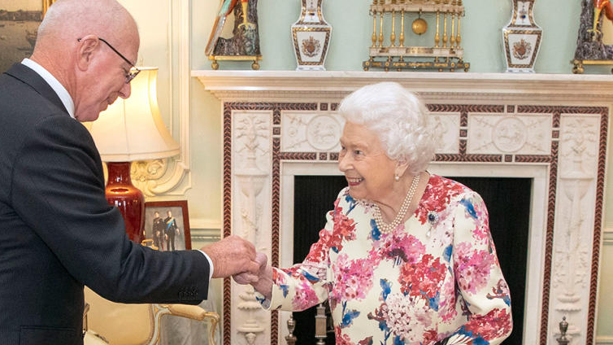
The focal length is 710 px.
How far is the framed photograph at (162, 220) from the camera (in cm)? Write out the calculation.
Endpoints: (168, 200), (168, 250)
Actual size ≈ 28.0 cm
Size in the image = 250 − 200 = 50 px
Depth = focal length × actual size ÷ size in the image = 710 × 28.0 ÷ 50 = 397.6 cm
